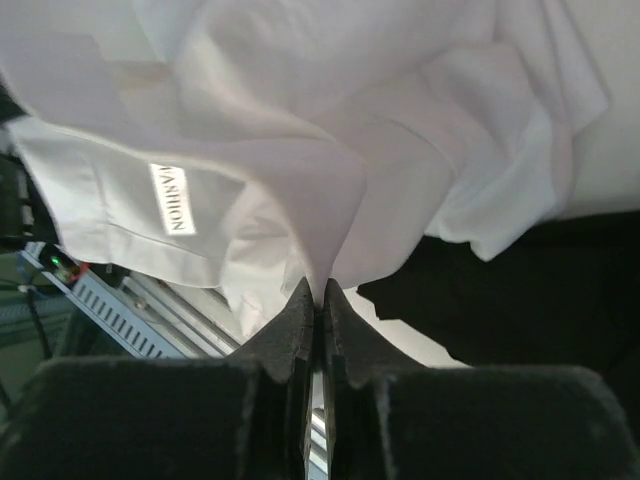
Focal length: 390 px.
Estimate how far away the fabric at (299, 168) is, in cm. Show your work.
True span ≈ 35.5 cm
Edge pixels: (29, 168), (572, 168)
Span in pixels = 572 − 29 = 543 px
Distance = focal length × true span ÷ span in pixels = 390 × 35.5 ÷ 543 = 25.5 cm
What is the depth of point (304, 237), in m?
0.133
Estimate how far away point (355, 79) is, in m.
0.268
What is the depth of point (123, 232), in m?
0.218
